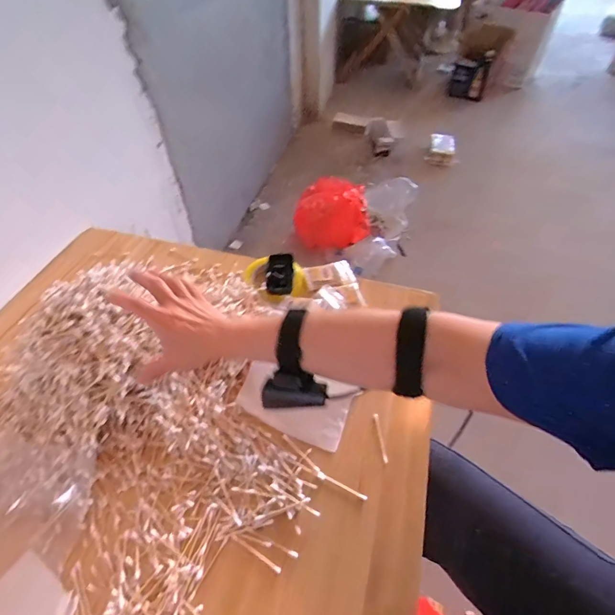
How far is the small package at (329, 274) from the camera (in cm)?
75.3
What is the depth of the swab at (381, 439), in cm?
55.6
